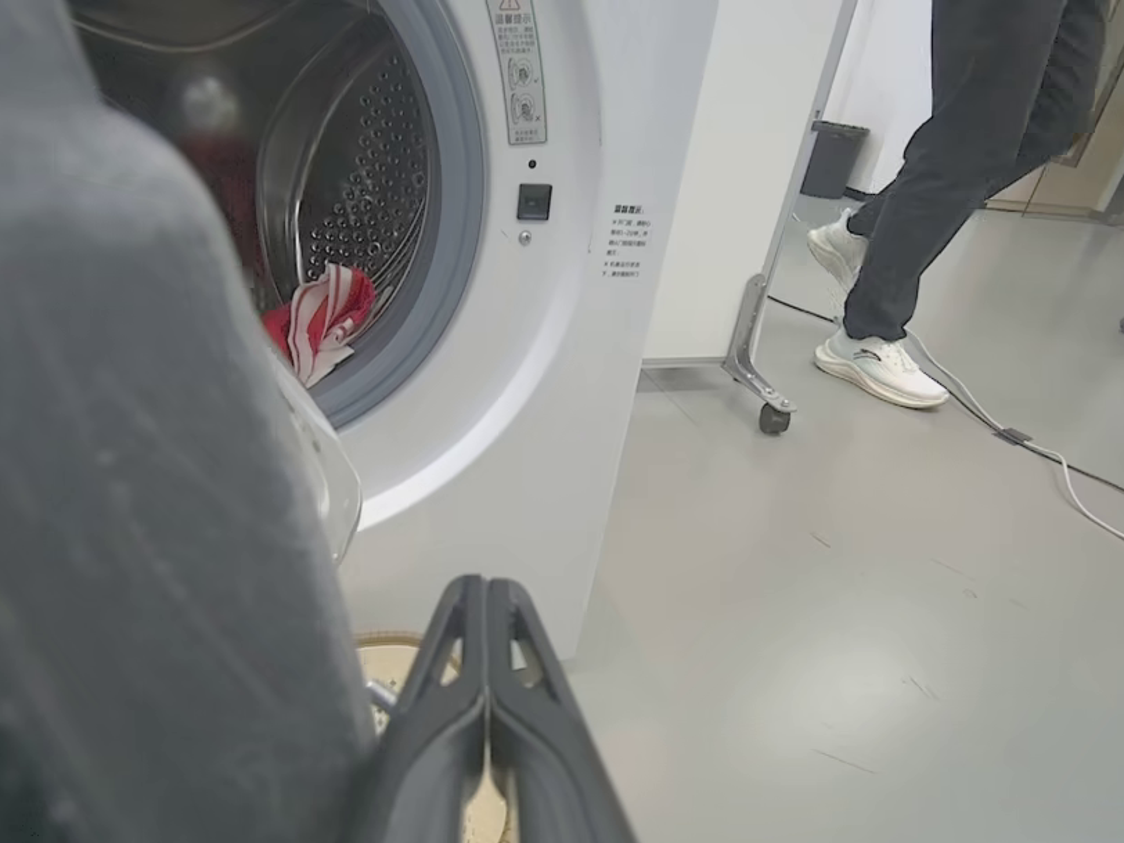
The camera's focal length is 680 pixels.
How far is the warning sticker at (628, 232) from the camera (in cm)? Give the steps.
True size ≈ 4.3 cm
Edges: (620, 276), (635, 203)
Apparent size = √((635 − 620)² + (276 − 203)²) = 75 px
Depth = focal length × true size / apparent size = 680 × 4.3 / 75 = 39.0 cm
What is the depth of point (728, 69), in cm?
91.2
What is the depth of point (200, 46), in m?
0.509
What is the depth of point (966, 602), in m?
0.814
